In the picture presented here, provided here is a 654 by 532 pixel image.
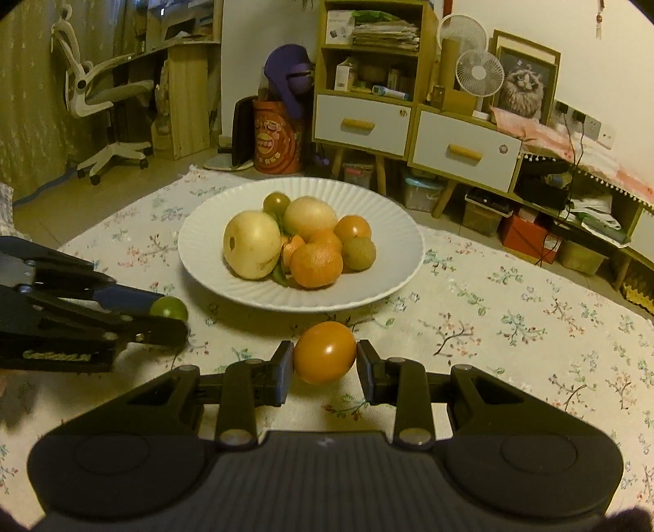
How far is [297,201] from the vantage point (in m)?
0.274

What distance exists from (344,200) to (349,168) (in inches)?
36.65

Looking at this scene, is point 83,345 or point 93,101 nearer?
point 83,345

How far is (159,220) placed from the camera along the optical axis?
12.91 inches

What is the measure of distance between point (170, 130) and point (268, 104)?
723mm

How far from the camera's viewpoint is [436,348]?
0.209m

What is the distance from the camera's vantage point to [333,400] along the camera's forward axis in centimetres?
17.8

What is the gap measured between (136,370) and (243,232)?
12.6 centimetres

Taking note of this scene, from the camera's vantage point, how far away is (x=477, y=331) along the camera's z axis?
0.226 m

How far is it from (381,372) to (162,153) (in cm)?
196.7

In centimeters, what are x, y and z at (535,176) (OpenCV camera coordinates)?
(71.3, -34.1, 80.6)

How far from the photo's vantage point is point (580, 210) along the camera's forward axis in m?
0.763

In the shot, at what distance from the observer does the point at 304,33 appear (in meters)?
1.106

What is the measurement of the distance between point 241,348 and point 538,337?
0.821ft

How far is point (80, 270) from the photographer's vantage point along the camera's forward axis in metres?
0.152

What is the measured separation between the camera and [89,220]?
1008mm

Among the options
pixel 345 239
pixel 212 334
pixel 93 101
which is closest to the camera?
pixel 212 334

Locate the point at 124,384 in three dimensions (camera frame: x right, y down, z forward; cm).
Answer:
(-13.7, 7.3, 16.6)

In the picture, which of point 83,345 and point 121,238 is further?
point 121,238

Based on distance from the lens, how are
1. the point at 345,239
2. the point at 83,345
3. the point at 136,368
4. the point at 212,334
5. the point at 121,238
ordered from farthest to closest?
1. the point at 121,238
2. the point at 345,239
3. the point at 212,334
4. the point at 136,368
5. the point at 83,345

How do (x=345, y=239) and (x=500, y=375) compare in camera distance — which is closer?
(x=500, y=375)

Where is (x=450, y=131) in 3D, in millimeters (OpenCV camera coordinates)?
(425, -492, 880)

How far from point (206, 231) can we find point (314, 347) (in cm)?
17.9
